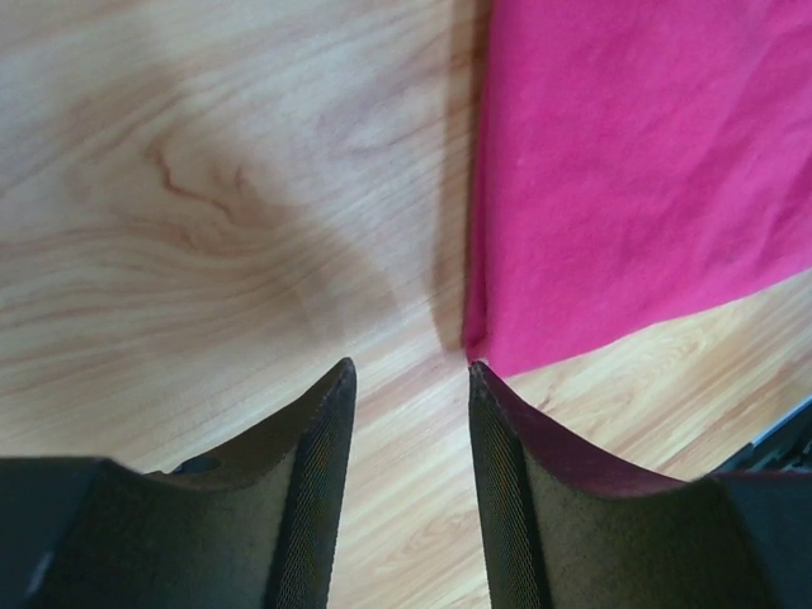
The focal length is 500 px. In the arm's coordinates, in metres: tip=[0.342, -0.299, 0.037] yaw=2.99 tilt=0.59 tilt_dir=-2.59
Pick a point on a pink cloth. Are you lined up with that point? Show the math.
Pink cloth: pixel (643, 164)
Going straight down, the gripper lands at: (378, 338)
Gap right in the picture ≈ 0.092 m
Gap up in the picture ≈ 0.054 m
Picture right, in the arm's axes = (cos(yaw), sin(yaw)) = (cos(2.99), sin(2.99)) = (-0.989, 0.151)
Picture up, in the arm's axes = (-sin(yaw), cos(yaw)) = (-0.151, -0.989)
Move = gap right · picture right + gap up · picture up = 0.092 · (-0.989, 0.151) + 0.054 · (-0.151, -0.989) = (-0.099, -0.040) m
Target = tip + move = (0.342, -0.299) + (-0.099, -0.040) = (0.243, -0.339) m
Length of the move = √((-0.099)² + (-0.040)²) = 0.107 m
Lined up (within 0.02 m)? 0.107 ≥ 0.02, so no
